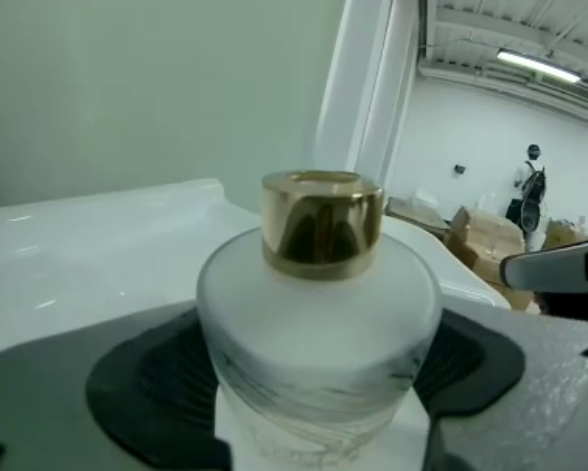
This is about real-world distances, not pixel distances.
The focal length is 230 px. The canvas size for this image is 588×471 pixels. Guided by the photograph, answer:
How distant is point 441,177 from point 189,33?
14.568 feet

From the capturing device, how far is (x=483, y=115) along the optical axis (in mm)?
3022

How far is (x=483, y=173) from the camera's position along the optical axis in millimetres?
3349

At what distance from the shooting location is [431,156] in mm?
3642

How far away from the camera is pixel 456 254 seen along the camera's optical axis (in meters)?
1.72

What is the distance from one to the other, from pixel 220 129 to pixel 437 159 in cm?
425.9

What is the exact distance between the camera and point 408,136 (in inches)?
145.53

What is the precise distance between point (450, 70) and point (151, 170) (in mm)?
4682

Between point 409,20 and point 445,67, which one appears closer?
point 409,20

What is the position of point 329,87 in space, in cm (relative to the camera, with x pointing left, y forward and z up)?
(-17.6, 102.4, 74.4)

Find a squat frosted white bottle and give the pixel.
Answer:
(319, 322)

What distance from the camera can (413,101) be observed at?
346.5cm

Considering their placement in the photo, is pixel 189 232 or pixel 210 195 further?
pixel 210 195

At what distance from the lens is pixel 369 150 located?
2000 millimetres

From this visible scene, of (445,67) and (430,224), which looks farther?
(445,67)

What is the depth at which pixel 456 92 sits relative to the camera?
10.125ft

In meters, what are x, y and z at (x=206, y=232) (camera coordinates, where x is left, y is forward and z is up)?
(0.142, 0.374, 0.002)

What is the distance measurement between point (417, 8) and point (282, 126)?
2882mm
